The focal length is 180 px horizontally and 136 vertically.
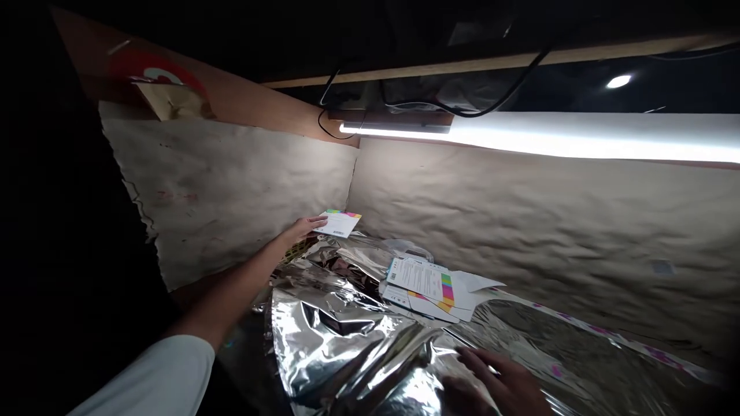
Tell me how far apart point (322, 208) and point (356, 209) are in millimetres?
183

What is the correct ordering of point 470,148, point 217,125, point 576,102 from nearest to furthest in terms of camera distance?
point 217,125, point 576,102, point 470,148

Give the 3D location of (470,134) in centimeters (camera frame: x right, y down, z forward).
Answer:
(21.2, -19.0, 35.1)

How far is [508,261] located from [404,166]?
0.521 meters

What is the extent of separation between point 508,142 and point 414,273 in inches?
20.59

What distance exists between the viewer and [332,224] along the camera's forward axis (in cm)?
57.0

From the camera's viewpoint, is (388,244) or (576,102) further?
(388,244)

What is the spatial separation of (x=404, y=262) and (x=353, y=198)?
395 mm

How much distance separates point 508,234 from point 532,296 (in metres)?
0.280

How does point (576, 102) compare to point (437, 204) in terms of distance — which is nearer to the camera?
point (576, 102)

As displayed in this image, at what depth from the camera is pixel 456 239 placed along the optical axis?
0.626 metres

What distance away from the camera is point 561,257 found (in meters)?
0.495

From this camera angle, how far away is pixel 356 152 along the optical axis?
696 mm

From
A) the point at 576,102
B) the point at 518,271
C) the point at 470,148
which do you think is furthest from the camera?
the point at 518,271

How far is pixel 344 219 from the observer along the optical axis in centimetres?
61.4

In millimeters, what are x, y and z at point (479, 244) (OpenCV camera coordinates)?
(389, 160, 599)

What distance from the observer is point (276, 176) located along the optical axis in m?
0.460

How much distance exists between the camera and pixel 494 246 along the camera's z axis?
1.885 feet

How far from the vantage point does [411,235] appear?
0.700 meters

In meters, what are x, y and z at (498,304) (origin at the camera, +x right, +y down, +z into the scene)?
(0.407, 0.384, 0.539)

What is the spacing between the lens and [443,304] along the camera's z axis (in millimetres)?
495

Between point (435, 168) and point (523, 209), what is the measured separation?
0.287 m

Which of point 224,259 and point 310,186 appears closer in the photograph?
point 224,259
